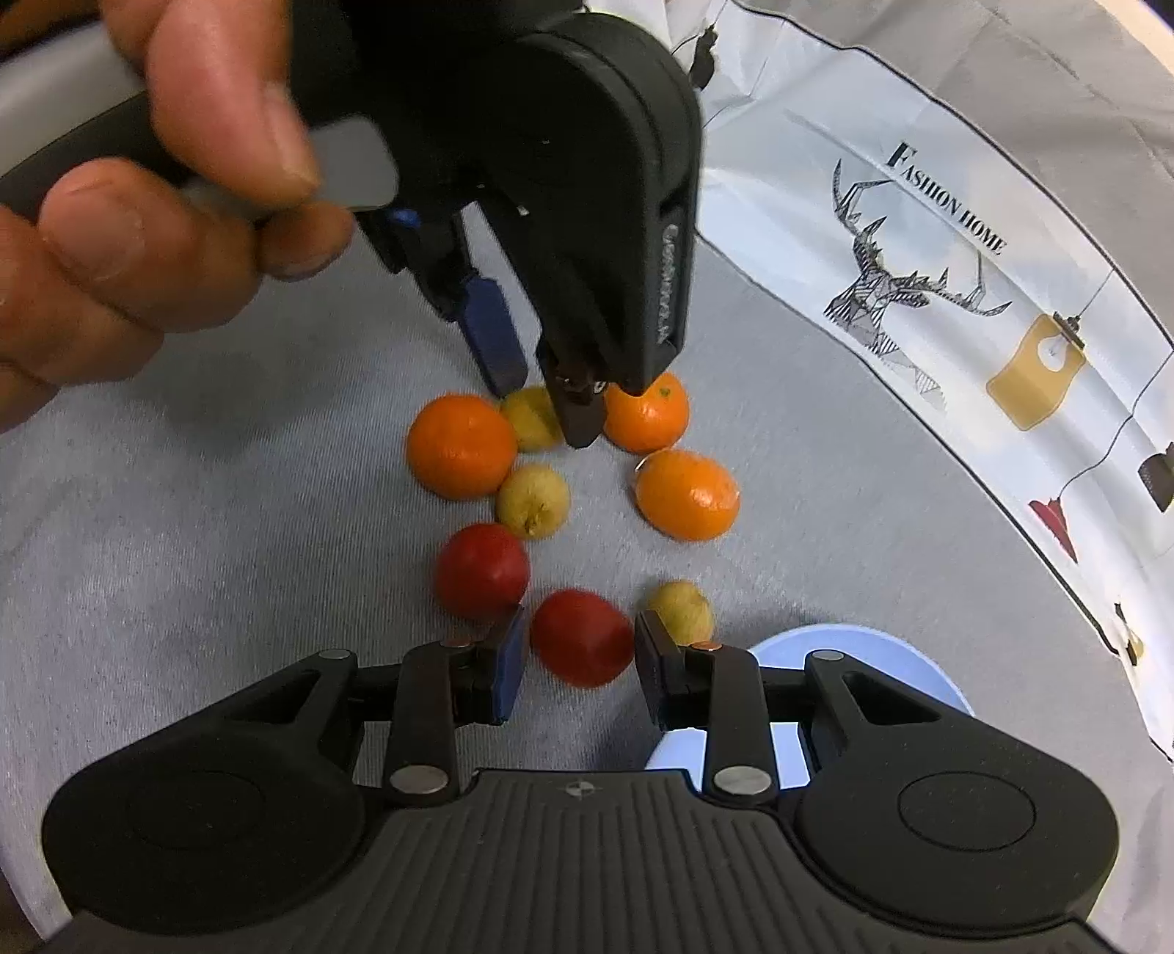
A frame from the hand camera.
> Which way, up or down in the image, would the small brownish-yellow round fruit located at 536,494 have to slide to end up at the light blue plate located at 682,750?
down
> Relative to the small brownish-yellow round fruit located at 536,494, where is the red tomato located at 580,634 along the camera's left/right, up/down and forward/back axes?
1.6 cm right / 3.7 cm down / 5.0 cm back
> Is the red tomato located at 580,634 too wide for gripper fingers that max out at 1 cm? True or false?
true
